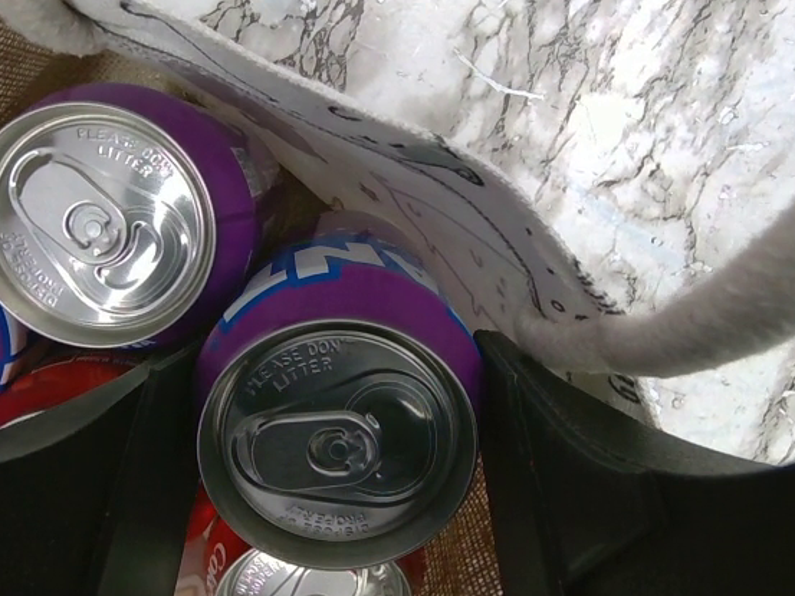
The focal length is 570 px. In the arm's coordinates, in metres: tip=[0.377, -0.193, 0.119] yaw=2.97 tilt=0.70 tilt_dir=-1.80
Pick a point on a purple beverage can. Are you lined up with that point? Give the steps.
Purple beverage can: pixel (338, 445)
Spot straight below the gripper: (346, 344)
Offset right in the picture ≈ -0.002 m
Offset up in the picture ≈ -0.004 m
Picture right, in the arm's axes = (cos(yaw), sin(yaw)) = (cos(2.97), sin(2.97)) = (-0.985, 0.171)
Picture up, in the arm's axes = (-sin(yaw), cos(yaw)) = (-0.171, -0.985)
Move = offset right × picture right + offset up × picture up = -0.002 × (-0.985, 0.171) + (-0.004) × (-0.171, -0.985) = (0.003, 0.004) m
New position = tip + move = (0.377, -0.193) + (0.003, 0.004) = (0.380, -0.189) m
Distance to move = √(0.003² + 0.004²) = 0.005 m
Lined up (within 0.02 m)? 0.005 < 0.02, so yes
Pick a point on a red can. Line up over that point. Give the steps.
Red can: pixel (314, 590)
Spot straight below the gripper: (346, 344)
Offset right in the picture ≈ -0.010 m
Offset up in the picture ≈ -0.066 m
Picture right, in the arm's axes = (cos(yaw), sin(yaw)) = (cos(2.97), sin(2.97)) = (-0.985, 0.171)
Picture up, in the arm's axes = (-sin(yaw), cos(yaw)) = (-0.171, -0.985)
Move = offset right × picture right + offset up × picture up = -0.010 × (-0.985, 0.171) + (-0.066) × (-0.171, -0.985) = (0.021, 0.063) m
New position = tip + move = (0.377, -0.193) + (0.021, 0.063) = (0.398, -0.130) m
Distance to move = √(0.021² + 0.063²) = 0.066 m
Lined up already (within 0.02 m)? 0.066 ≥ 0.02, so no
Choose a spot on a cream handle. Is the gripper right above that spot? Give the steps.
Cream handle: pixel (713, 313)
Spot straight below the gripper: (346, 344)
Offset right in the picture ≈ 0.042 m
Offset up in the picture ≈ 0.029 m
Picture right, in the arm's axes = (cos(yaw), sin(yaw)) = (cos(2.97), sin(2.97)) = (-0.985, 0.171)
Picture up, in the arm's axes = (-sin(yaw), cos(yaw)) = (-0.171, -0.985)
Move = offset right × picture right + offset up × picture up = 0.042 × (-0.985, 0.171) + 0.029 × (-0.171, -0.985) = (-0.046, -0.021) m
New position = tip + move = (0.377, -0.193) + (-0.046, -0.021) = (0.331, -0.214) m
Distance to move = √((-0.046)² + (-0.021)²) = 0.051 m
Lined up (within 0.02 m)? 0.051 ≥ 0.02, so no
